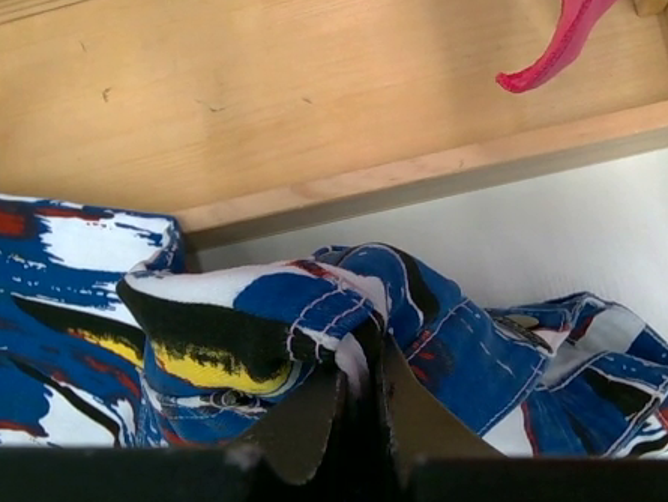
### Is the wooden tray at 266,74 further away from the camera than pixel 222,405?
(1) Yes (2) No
1

